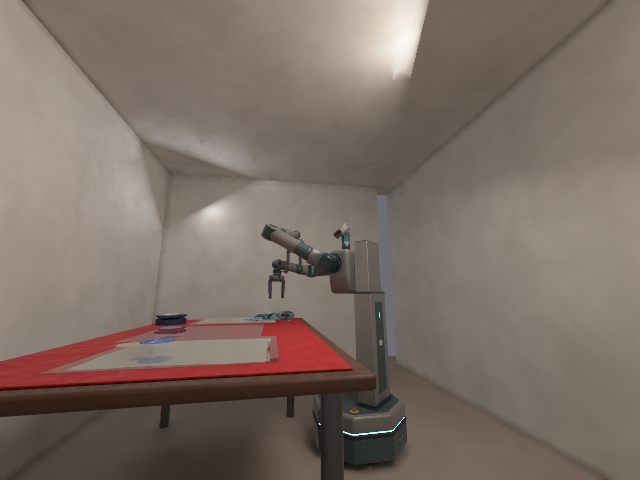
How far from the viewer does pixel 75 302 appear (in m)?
1.80

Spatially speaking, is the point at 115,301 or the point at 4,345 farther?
the point at 115,301

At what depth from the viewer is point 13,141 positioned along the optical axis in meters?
1.34

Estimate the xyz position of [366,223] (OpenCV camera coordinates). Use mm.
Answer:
(636, -226, 3650)

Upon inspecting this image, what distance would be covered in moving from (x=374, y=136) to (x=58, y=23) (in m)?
2.26

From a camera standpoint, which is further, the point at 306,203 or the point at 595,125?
the point at 306,203

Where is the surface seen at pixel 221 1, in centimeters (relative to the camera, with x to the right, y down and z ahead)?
(-50.8, -122.9, 137.5)

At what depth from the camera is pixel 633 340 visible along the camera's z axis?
1.26 m

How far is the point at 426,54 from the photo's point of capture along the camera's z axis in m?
1.69

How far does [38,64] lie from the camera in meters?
1.47

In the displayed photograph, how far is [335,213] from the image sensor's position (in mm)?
3601

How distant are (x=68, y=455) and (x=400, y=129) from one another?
10.837 ft

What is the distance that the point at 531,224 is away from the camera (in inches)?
69.84

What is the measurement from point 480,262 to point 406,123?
4.433 ft

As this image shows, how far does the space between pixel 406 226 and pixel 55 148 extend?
3297mm

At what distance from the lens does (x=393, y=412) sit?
152.3 cm

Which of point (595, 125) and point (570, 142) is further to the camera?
point (570, 142)

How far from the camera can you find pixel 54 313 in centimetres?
162.7

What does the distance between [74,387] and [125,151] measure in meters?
2.38

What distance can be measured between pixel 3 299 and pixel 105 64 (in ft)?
4.96

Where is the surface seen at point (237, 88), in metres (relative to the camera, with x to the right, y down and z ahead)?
(-0.605, -1.110, 1.954)

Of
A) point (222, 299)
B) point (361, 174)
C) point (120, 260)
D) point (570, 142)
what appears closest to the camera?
point (570, 142)

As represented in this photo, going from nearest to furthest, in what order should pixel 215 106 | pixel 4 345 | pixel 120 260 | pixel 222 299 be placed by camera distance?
1. pixel 4 345
2. pixel 215 106
3. pixel 120 260
4. pixel 222 299
